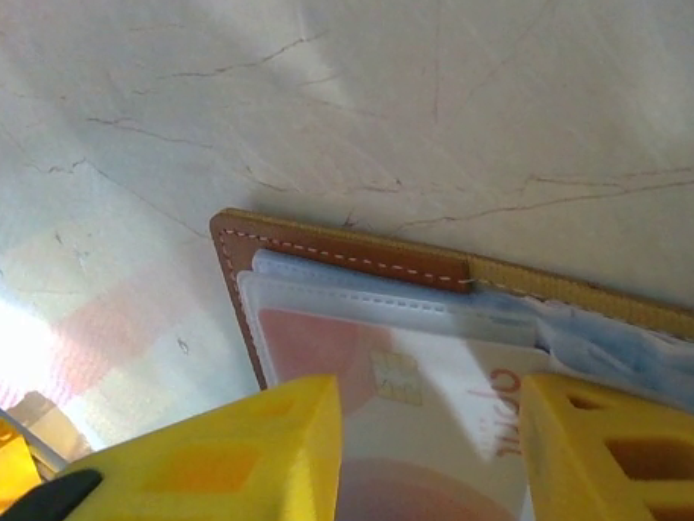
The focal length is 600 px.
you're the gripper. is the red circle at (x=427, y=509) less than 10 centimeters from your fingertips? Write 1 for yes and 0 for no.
1
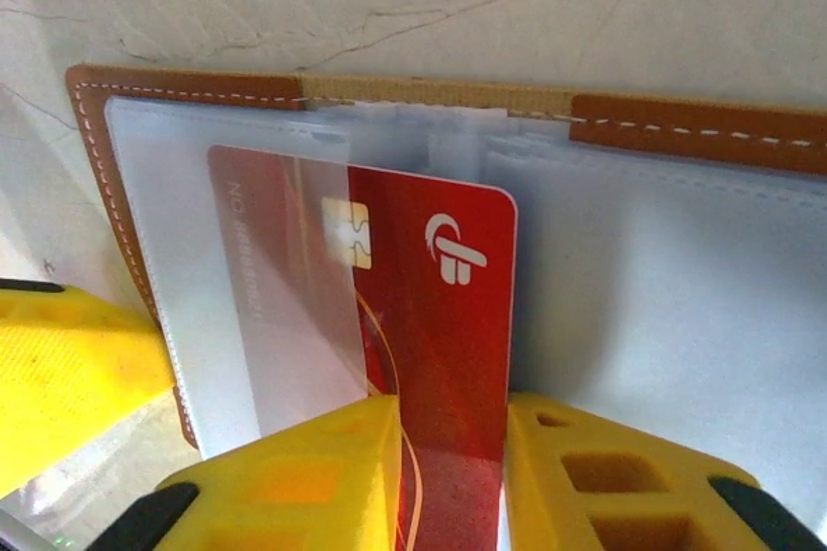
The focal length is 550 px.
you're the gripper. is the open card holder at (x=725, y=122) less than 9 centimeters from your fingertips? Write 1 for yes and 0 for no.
1
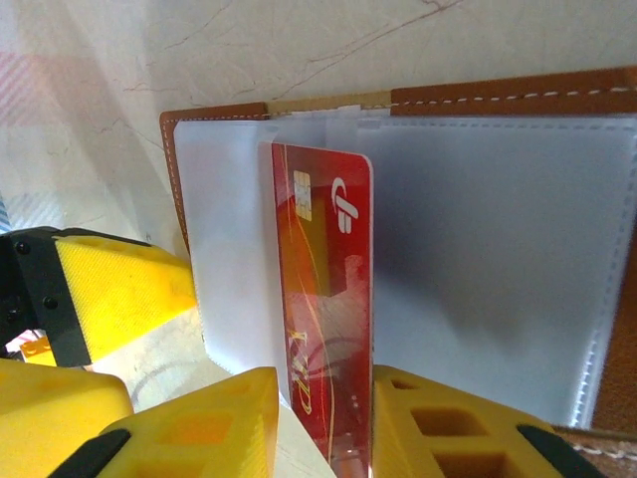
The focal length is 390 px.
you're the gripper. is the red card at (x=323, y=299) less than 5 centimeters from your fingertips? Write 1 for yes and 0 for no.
1
